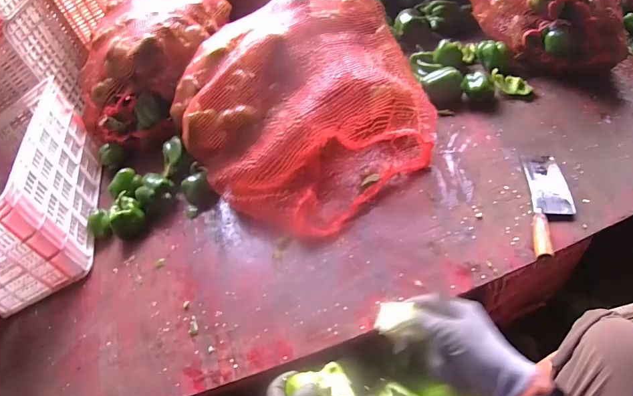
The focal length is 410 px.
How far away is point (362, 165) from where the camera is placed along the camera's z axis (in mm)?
803

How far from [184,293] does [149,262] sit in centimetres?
12.9

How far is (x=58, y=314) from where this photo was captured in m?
0.759

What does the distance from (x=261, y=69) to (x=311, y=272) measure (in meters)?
0.398

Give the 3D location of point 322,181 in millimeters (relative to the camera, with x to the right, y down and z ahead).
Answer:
(11, -32, 777)

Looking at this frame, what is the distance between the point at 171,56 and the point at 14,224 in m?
0.508

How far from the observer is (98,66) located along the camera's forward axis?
971mm

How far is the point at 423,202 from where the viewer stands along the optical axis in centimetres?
72.2

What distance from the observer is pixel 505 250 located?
24.58 inches

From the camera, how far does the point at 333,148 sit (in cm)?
82.2

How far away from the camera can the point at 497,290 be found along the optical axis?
0.642m

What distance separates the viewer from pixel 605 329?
1.333 feet

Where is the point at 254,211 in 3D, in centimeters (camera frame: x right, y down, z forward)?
(-11.3, 2.3, 75.6)

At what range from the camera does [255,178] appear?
2.370ft

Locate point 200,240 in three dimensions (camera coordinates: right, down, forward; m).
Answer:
(-0.228, 0.079, 0.790)
